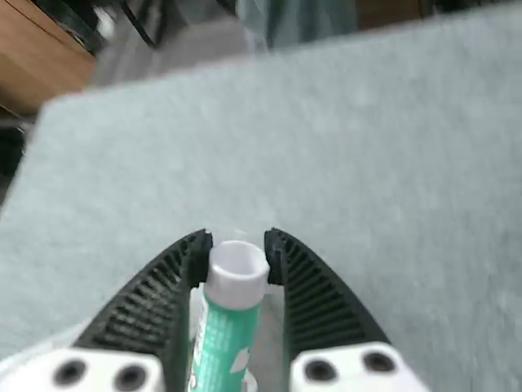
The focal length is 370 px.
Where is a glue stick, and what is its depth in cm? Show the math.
Location: (234, 289)
Edges: (201, 313), (256, 323)
Apparent size = sqrt((256 - 201)^2 + (323 - 313)^2) = 56 px
True size ≈ 2.0 cm
Depth = focal length * true size / apparent size = 370 * 2.0 / 56 = 13.2 cm
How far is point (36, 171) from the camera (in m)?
0.611
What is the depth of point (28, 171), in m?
0.622
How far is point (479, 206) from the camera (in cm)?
29.0
